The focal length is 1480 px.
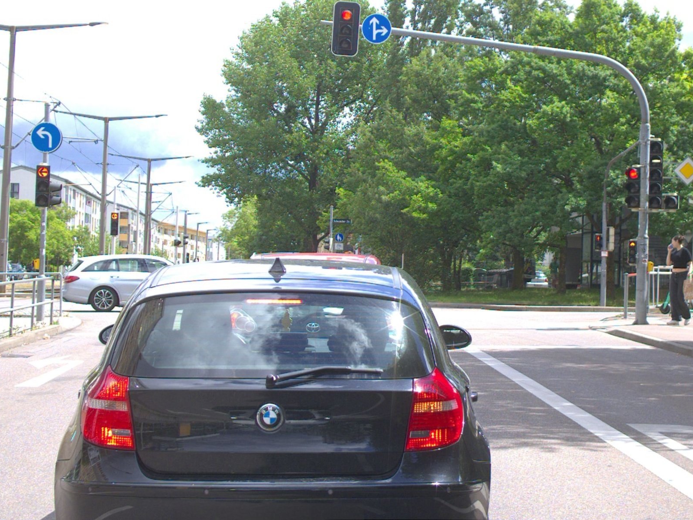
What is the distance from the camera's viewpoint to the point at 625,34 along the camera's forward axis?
2276 inches

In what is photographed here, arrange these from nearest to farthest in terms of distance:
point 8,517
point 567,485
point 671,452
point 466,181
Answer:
point 8,517 → point 567,485 → point 671,452 → point 466,181

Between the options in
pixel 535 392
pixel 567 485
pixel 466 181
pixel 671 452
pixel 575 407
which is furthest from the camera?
pixel 466 181

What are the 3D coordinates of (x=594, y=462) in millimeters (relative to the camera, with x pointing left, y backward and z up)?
(-1753, -10498, -1424)

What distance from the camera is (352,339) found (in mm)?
6809

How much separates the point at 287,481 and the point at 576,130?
203 feet

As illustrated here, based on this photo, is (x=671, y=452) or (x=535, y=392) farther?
(x=535, y=392)

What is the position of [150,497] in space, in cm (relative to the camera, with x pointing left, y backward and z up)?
(70, -529, -84)

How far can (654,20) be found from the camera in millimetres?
59522

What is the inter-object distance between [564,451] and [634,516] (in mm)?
2702

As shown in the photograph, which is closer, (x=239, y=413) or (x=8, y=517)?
(x=239, y=413)

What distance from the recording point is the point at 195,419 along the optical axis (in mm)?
5333

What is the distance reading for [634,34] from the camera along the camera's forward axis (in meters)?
58.9

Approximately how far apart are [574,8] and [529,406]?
60507 mm

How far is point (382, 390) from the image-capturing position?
5.44m

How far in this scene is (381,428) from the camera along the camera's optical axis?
5.42 metres

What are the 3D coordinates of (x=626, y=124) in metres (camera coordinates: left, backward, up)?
(-10.63, -56.35, 5.12)

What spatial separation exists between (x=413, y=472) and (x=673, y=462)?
225 inches

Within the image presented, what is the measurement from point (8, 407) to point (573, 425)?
5154 mm

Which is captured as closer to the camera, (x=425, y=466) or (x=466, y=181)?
(x=425, y=466)

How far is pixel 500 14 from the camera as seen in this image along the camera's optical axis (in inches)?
2832

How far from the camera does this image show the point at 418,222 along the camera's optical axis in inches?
2704

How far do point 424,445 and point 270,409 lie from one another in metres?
0.58
